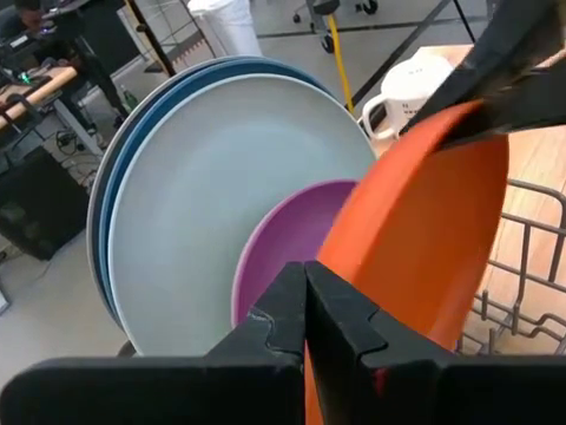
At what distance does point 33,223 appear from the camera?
209.6 cm

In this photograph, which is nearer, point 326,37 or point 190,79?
point 190,79

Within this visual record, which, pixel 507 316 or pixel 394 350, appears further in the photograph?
pixel 507 316

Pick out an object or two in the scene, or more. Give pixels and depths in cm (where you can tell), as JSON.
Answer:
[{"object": "purple plate", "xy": [284, 241]}, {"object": "larger light blue plate", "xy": [203, 177]}, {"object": "dark blue plate", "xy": [113, 194], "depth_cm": 26.7}]

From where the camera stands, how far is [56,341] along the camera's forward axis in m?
1.714

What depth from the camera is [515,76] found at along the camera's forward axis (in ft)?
0.533

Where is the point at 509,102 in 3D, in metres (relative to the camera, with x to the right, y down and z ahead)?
(0.087, -0.042, 0.150)

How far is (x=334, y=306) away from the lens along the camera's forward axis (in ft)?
0.256

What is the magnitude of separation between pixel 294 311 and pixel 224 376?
0.137 feet

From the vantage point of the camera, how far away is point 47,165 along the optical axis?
207.4 cm

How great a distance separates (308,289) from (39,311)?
2.271 m

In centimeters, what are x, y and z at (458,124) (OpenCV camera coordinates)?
(7.4, -3.7, 16.5)

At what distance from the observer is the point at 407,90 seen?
0.535 m

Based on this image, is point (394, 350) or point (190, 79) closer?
point (394, 350)

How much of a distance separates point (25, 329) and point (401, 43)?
279.6 centimetres

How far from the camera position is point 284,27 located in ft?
11.760

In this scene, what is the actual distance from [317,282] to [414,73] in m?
0.538

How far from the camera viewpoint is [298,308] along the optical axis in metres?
0.077
